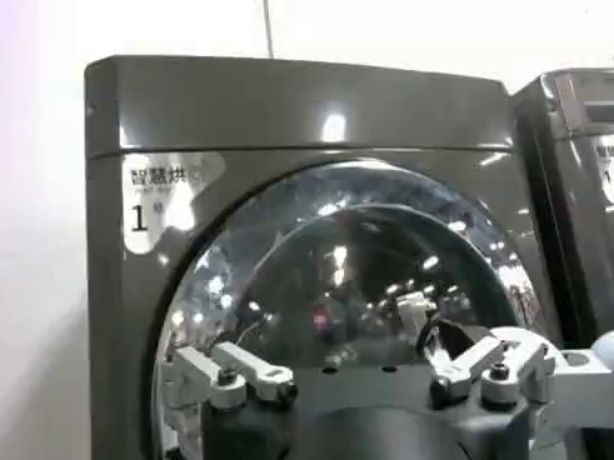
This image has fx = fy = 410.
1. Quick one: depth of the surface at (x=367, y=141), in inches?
22.7 inches
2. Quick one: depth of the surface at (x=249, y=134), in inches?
20.7 inches
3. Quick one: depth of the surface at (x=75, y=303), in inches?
40.9 inches
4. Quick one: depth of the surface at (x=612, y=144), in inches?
27.8 inches
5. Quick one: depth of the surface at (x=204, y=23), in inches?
50.2 inches
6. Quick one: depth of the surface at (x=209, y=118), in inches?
20.3 inches
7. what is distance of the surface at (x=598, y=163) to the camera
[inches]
27.3 inches
